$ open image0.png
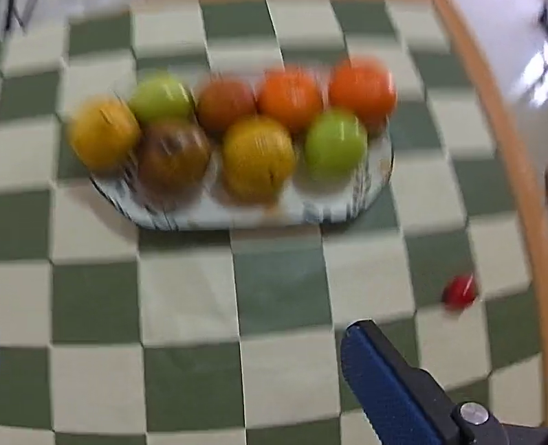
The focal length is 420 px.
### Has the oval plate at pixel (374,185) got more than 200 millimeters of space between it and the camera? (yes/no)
Yes

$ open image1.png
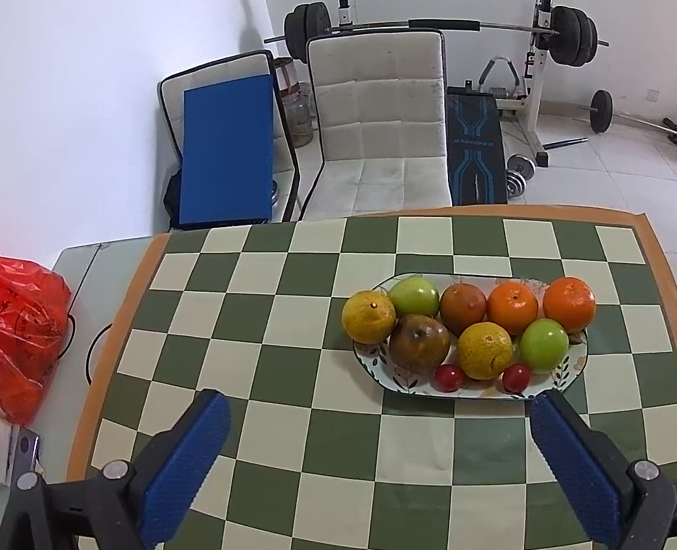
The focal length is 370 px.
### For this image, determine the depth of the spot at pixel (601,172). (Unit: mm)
1566 millimeters

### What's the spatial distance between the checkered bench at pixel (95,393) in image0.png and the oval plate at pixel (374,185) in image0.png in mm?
297 millimeters

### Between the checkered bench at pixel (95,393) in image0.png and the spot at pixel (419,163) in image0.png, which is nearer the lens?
The checkered bench at pixel (95,393) in image0.png

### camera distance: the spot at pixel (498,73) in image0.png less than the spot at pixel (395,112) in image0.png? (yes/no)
No

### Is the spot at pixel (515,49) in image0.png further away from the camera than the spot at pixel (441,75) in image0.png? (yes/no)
Yes

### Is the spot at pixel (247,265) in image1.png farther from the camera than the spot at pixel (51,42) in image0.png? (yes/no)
Yes

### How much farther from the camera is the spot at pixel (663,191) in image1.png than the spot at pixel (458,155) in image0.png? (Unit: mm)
986 millimeters

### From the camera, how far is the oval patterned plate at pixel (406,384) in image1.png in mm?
377 millimeters

